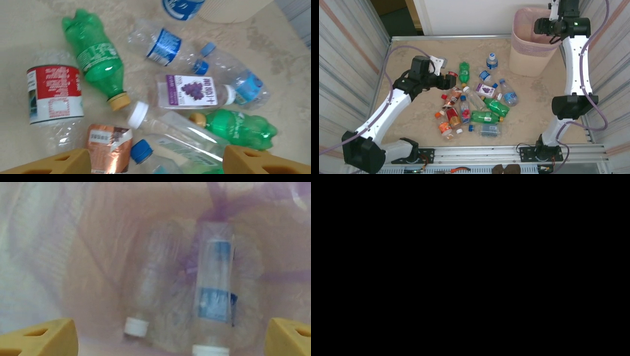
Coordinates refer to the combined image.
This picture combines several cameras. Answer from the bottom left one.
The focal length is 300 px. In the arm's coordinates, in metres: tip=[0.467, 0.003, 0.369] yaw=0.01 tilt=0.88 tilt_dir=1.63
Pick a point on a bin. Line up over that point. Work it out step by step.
Bin: pixel (67, 197)
Going straight down, the gripper lands at: (189, 348)
Error right in the picture ≈ -0.096 m
Error up in the picture ≈ 0.113 m
Picture right, in the arm's axes = (cos(yaw), sin(yaw)) = (cos(0.01), sin(0.01)) = (1.000, 0.010)
Picture up, in the arm's axes = (-sin(yaw), cos(yaw)) = (-0.010, 1.000)
Move = error right · picture right + error up · picture up = -0.096 · (1.000, 0.010) + 0.113 · (-0.010, 1.000) = (-0.097, 0.112) m
New position = tip + move = (0.467, 0.003) + (-0.097, 0.112) = (0.370, 0.115) m
Distance to move = √((-0.097)² + 0.112²) = 0.148 m
Lined up before moving (within 0.02 m)? 0.148 ≥ 0.02, so no
